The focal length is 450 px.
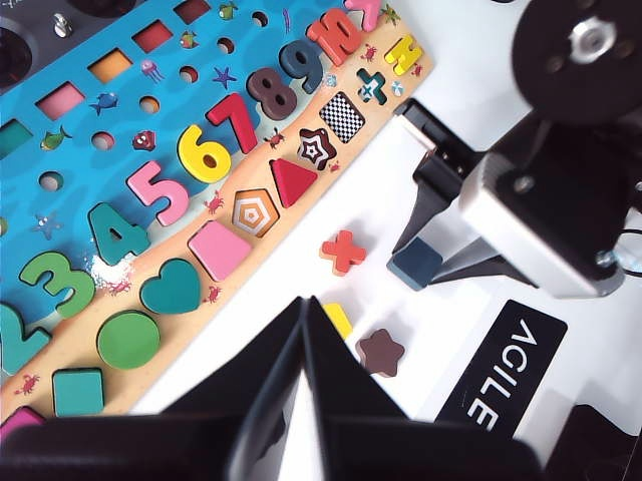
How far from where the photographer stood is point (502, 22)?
1.494 ft

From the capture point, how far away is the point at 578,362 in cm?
35.9

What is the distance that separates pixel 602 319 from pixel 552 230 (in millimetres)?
245

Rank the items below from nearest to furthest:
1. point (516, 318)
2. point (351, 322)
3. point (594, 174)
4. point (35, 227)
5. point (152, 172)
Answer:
point (594, 174) < point (35, 227) < point (152, 172) < point (351, 322) < point (516, 318)

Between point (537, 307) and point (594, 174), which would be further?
point (537, 307)

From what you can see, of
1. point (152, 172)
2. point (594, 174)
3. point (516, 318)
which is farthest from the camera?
point (516, 318)

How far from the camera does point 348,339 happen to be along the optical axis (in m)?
0.308

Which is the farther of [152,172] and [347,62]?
[347,62]

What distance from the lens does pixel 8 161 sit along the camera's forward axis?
0.830 ft

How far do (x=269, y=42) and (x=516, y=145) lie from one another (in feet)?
0.673

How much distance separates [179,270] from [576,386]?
1.003 ft

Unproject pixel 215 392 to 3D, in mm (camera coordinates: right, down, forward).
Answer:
(-19, 24, 74)

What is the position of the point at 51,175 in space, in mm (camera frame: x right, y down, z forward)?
(-157, -37, 259)

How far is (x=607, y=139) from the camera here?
20.7 cm

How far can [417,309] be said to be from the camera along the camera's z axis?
0.329 m

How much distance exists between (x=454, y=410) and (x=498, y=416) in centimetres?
3.4

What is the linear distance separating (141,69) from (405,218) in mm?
208

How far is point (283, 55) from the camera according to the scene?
0.331 meters

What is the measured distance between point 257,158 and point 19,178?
13.8cm

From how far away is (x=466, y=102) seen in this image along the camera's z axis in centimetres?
40.5

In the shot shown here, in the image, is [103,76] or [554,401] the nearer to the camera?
[103,76]

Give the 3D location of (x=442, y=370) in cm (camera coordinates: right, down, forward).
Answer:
(8.0, 9.2, 32.4)

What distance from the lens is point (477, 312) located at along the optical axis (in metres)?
0.344
